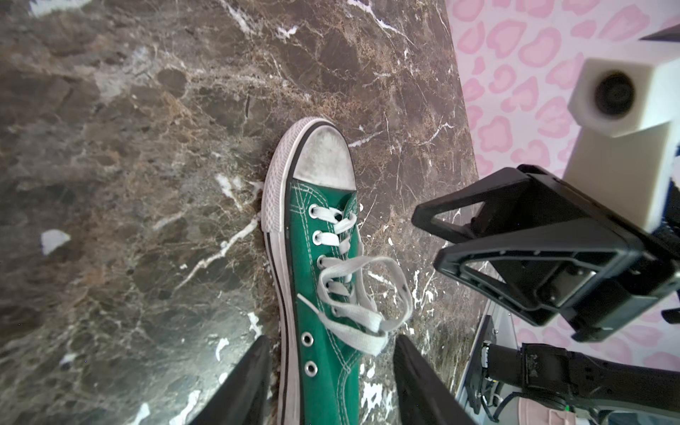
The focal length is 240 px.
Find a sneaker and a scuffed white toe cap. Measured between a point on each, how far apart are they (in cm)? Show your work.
Sneaker: pixel (334, 326), depth ~ 15.5 cm
Scuffed white toe cap: pixel (324, 167), depth ~ 17.9 cm
Offset in the image plane ~ 10.1 cm
Depth offset = 17.9 - 15.5 = 2.4 cm
Straight-line distance = sqrt(offset in the image plane**2 + depth offset**2) = sqrt(10.1**2 + 2.4**2) = 10.4 cm
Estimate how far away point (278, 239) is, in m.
0.169
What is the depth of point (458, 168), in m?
0.524
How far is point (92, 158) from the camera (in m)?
0.122
